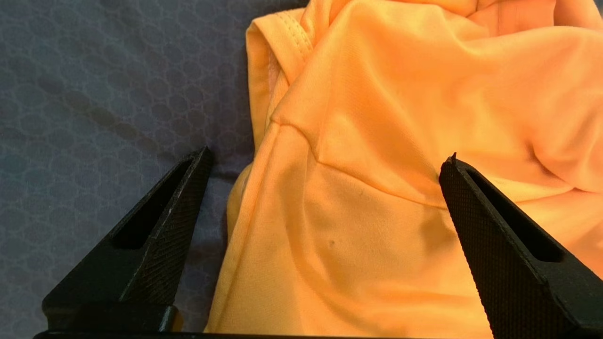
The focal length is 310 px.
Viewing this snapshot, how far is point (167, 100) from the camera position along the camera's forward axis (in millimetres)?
105

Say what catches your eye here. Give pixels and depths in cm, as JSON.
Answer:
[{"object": "slate-blue sheet", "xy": [93, 94], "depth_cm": 9.8}]

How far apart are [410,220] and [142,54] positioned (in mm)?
120

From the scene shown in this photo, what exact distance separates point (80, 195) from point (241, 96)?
6.3 cm

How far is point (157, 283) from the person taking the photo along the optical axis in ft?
0.249

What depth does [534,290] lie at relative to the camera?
0.223 feet

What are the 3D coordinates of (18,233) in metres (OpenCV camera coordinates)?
(-0.088, 0.019, 0.093)

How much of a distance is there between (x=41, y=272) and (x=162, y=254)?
5.1cm

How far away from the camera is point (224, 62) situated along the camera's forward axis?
111mm

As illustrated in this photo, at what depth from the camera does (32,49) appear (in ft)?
0.301

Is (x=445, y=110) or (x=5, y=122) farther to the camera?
(x=445, y=110)

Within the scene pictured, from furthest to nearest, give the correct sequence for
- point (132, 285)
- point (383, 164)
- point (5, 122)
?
point (383, 164), point (5, 122), point (132, 285)

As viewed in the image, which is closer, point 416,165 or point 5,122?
point 5,122

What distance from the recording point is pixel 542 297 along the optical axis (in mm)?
66

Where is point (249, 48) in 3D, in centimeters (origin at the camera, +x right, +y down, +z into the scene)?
(-1.9, -4.6, 11.2)

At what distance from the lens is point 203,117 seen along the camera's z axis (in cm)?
10.9

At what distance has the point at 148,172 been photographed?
0.104 m

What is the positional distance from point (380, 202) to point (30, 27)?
13.2 cm
